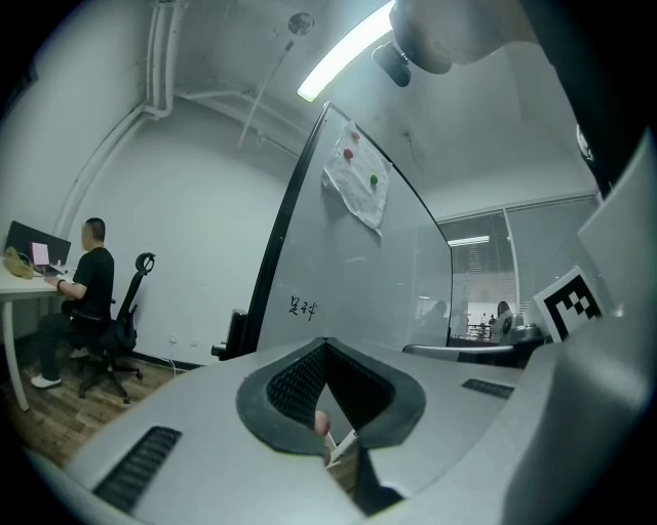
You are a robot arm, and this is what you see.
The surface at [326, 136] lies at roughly 0.28 m from the camera.
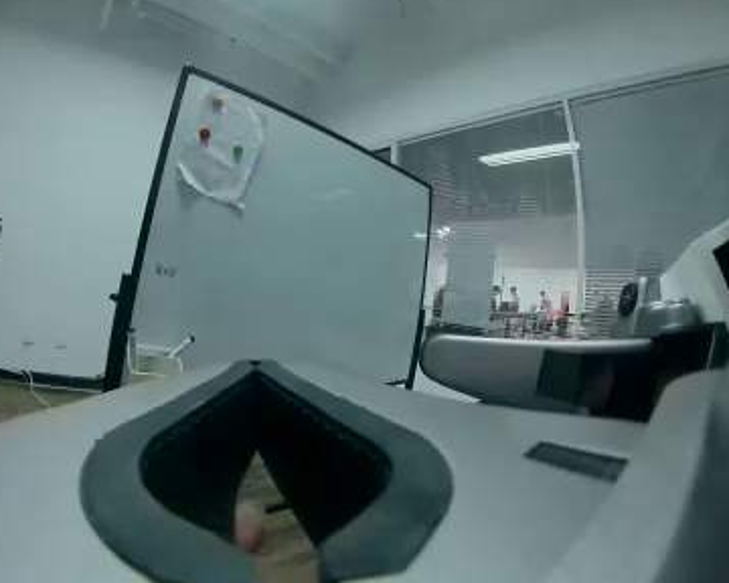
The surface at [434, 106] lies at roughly 2.09 m from the camera.
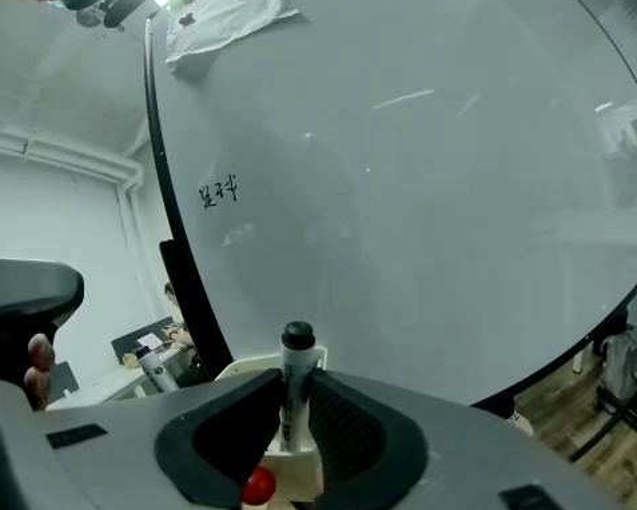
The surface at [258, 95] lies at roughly 0.19 m from the camera.
